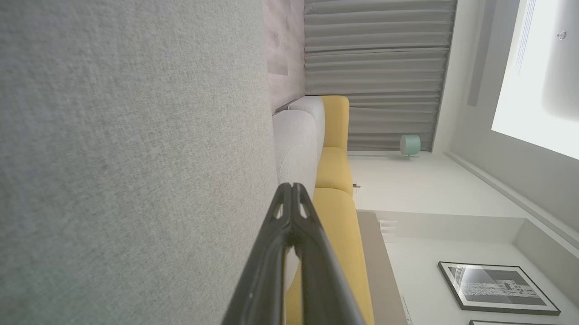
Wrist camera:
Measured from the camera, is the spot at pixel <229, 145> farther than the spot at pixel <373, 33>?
No.
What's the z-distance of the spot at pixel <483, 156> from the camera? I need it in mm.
Roughly 2656 millimeters.
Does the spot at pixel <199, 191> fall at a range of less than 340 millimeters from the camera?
Yes.
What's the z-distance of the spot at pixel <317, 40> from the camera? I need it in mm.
Roughly 3209 millimeters.
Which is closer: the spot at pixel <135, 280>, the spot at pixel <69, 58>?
The spot at pixel <69, 58>.
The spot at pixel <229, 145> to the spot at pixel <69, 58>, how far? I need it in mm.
Roughly 147 millimeters.
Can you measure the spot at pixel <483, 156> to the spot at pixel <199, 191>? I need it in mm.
Roughly 3500 millimeters.
